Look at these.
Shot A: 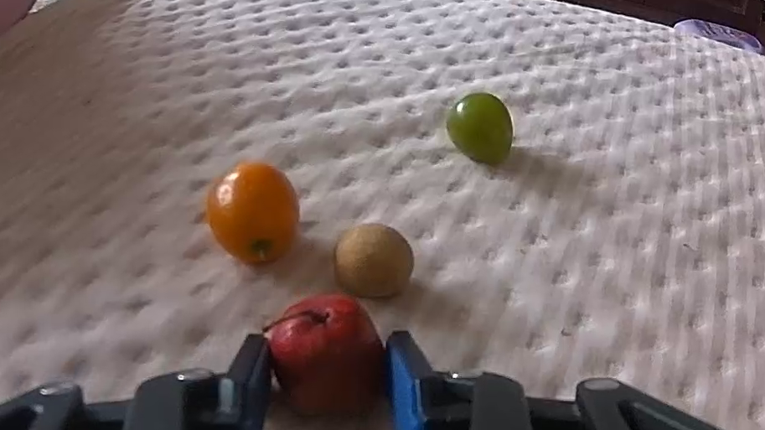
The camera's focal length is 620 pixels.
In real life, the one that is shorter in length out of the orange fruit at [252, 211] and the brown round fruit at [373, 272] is the brown round fruit.
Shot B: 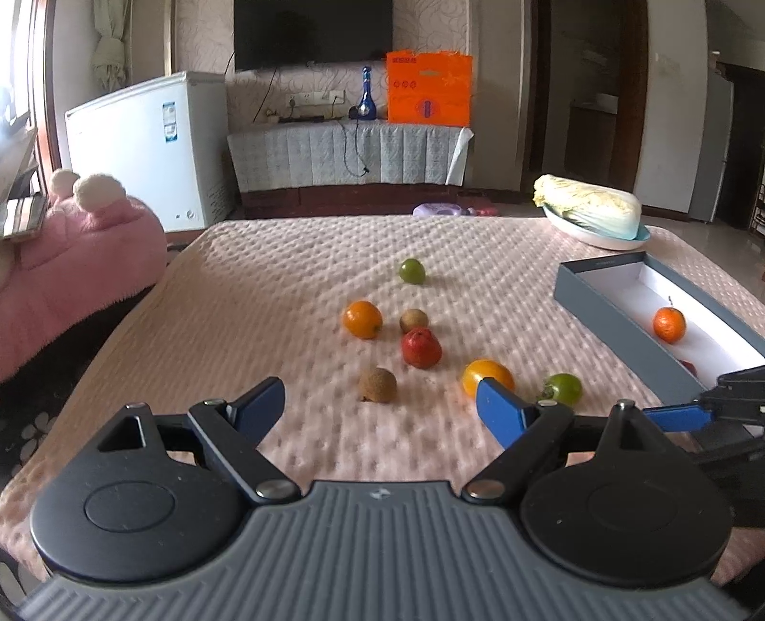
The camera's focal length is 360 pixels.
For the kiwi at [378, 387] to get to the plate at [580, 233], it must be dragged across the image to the right.
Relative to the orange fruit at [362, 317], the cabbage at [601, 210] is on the right in the image.
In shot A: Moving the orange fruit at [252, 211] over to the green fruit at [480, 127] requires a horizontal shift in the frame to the right.
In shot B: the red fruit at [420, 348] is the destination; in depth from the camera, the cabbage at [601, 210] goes closer
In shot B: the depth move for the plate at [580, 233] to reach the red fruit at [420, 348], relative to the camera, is closer
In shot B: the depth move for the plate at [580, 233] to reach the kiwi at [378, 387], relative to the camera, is closer
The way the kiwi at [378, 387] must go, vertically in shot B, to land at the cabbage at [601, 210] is up.
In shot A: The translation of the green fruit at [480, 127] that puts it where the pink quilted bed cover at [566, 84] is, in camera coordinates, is 6.3 centimeters to the right, 3.1 centimeters up and 5.9 centimeters forward.
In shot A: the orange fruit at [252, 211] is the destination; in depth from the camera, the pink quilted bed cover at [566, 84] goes closer
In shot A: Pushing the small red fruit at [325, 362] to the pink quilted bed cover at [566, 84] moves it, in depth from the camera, farther
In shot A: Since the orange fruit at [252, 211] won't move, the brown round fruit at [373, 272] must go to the left in the image to meet it.
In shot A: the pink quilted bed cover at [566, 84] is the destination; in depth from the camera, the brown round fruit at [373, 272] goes farther
